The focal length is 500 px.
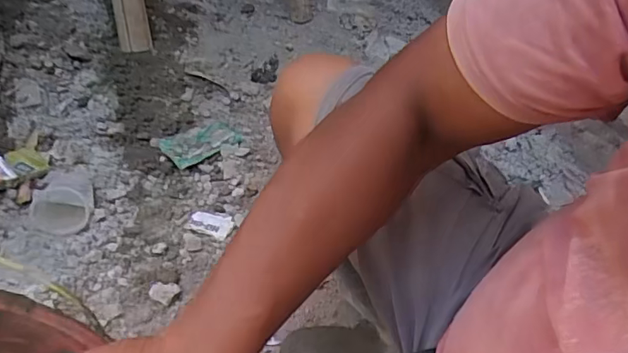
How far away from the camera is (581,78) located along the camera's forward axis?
247 mm

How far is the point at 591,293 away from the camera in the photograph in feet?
0.838

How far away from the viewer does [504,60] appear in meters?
0.263

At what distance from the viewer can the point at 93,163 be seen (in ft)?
3.728

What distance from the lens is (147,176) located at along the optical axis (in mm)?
1082

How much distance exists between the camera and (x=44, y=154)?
3.838 ft

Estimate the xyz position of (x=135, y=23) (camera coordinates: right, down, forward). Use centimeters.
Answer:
(-46.7, -40.9, 142.3)

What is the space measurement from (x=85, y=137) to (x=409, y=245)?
93.1cm

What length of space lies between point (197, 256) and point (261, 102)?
449 millimetres

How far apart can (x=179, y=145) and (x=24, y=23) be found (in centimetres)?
81.2

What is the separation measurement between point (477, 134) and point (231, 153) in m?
0.840

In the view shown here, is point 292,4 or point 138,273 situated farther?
point 292,4

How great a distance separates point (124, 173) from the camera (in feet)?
3.604

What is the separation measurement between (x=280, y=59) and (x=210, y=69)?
18.1cm

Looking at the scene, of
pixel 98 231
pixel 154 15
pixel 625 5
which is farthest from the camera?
pixel 154 15

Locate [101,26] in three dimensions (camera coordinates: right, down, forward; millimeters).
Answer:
(-599, -432, 1544)

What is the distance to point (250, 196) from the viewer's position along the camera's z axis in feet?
3.373

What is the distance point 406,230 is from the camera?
48.8 cm

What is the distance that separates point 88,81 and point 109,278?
2.102ft

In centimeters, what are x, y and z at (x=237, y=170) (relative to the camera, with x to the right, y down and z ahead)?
(-15.6, -1.2, 108.6)

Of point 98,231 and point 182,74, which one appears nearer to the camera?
point 98,231

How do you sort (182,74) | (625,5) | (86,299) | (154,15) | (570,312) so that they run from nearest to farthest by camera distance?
1. (625,5)
2. (570,312)
3. (86,299)
4. (182,74)
5. (154,15)

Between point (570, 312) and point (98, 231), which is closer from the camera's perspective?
point (570, 312)
